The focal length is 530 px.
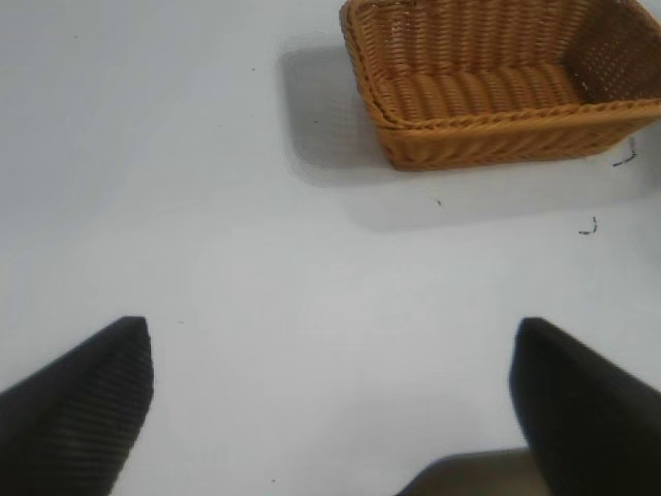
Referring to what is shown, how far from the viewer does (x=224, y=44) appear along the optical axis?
533 millimetres

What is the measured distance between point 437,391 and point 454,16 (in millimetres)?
326

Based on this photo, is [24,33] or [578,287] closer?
[578,287]

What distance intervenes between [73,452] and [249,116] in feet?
1.35

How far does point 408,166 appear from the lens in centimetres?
43.0

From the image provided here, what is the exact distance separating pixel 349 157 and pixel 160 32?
249mm

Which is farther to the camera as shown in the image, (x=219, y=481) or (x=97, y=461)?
(x=219, y=481)

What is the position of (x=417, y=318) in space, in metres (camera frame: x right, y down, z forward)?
(0.055, 0.057, 0.363)

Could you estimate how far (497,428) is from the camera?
322mm

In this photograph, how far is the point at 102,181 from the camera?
430mm

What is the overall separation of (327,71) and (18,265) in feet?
1.02

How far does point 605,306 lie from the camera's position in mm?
372

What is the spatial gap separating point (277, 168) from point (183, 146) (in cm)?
8.4

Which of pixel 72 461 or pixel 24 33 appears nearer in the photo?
pixel 72 461

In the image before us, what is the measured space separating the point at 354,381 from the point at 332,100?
26.7 cm

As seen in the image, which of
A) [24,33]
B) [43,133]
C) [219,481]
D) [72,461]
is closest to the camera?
[72,461]

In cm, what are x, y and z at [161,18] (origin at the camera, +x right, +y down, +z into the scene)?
(-18.0, -22.2, 55.1)

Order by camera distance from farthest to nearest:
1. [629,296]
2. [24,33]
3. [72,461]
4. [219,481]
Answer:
[24,33] → [629,296] → [219,481] → [72,461]

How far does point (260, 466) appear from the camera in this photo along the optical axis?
307 millimetres

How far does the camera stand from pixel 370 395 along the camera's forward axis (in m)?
0.33

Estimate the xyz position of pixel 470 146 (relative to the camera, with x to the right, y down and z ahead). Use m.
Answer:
(0.100, -0.066, 0.401)

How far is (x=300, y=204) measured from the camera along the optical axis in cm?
42.0

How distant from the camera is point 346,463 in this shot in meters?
0.31
